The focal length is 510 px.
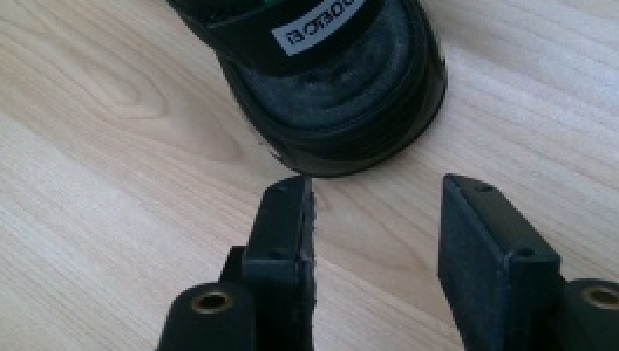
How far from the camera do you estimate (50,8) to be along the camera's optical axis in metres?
0.226

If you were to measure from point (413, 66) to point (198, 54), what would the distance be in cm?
9.4

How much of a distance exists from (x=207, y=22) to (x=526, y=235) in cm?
8.6

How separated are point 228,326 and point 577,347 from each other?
4.4cm

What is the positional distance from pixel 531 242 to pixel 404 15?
0.327 ft

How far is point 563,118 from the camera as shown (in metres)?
0.173

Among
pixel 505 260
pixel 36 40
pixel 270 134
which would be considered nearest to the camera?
pixel 505 260

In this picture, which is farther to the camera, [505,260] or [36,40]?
[36,40]

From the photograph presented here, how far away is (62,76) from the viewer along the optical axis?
0.718ft

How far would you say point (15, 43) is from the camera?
22.7cm

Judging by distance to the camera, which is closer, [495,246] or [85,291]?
[495,246]

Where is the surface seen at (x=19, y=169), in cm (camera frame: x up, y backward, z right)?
(0.2, -21.6, -12.0)

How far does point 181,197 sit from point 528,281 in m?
0.152

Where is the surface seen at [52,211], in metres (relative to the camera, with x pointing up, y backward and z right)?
(-0.015, -0.210, -0.103)

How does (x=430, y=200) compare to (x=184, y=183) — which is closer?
(x=430, y=200)

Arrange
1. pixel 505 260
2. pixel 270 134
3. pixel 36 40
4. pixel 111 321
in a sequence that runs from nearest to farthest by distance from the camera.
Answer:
pixel 505 260, pixel 270 134, pixel 111 321, pixel 36 40

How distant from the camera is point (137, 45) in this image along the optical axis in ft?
0.700

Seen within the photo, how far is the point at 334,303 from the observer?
18.0 cm

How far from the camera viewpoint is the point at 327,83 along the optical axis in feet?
0.506

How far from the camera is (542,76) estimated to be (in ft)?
0.578

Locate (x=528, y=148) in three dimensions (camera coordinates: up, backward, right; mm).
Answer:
(9, -174, 77)

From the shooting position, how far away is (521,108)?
0.578ft
